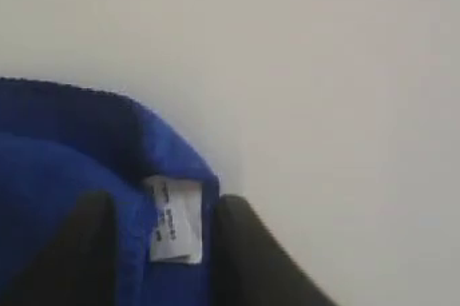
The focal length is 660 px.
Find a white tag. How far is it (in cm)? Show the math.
Pixel: (178, 234)
Edges: (173, 179), (173, 261)
Size in pixels = 261 - 179 = 82 px
Real size: about 2.5 cm
Depth = focal length * real size / size in pixels = 660 * 2.5 / 82 = 20.1 cm
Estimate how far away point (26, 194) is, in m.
0.22
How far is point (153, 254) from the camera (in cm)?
20.7
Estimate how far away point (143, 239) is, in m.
0.21
